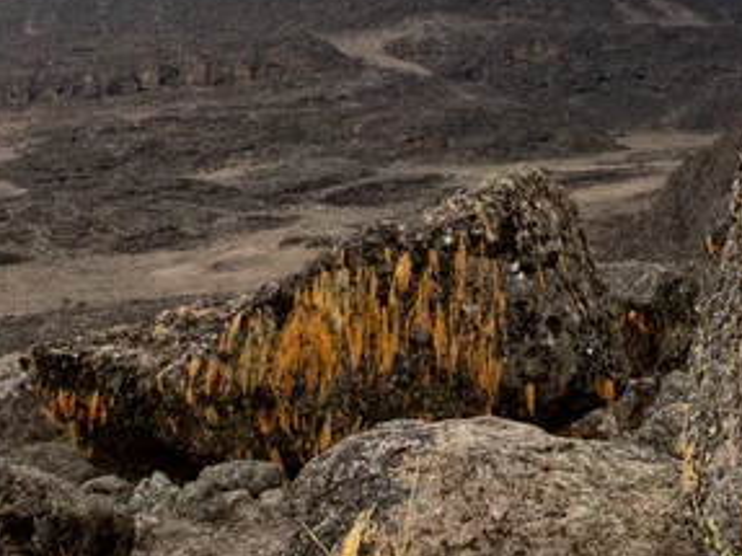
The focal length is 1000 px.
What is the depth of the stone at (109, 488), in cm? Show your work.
Edges: (85, 480), (131, 494)
Real span ~ 26.6 cm
Span in the image = sqrt((131 - 85)**2 + (494 - 480)**2) = 48 px
Depth = focal length * real span / span in the image = 1000 * 26.6 / 48 = 554.2 cm
